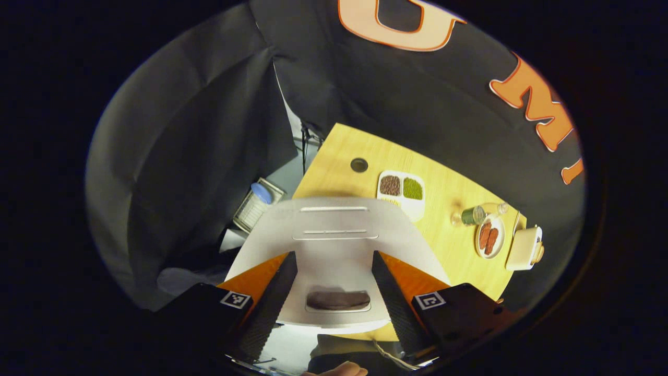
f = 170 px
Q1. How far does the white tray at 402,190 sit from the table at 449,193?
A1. 0.19 meters

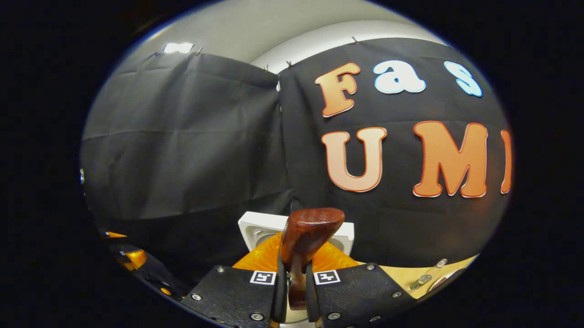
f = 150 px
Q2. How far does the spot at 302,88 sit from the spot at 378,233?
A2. 1.03 meters

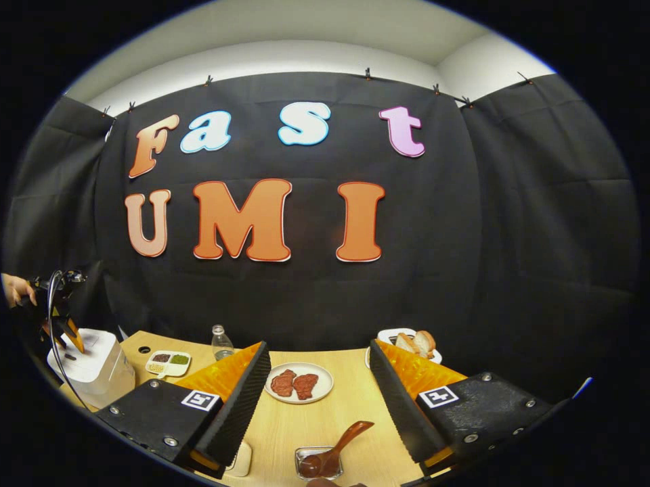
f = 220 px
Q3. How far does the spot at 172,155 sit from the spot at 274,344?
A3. 0.96 meters

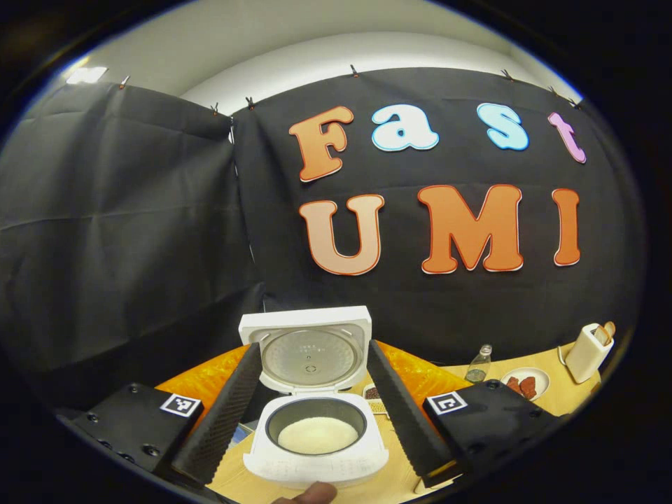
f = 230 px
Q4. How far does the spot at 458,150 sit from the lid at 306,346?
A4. 0.73 meters

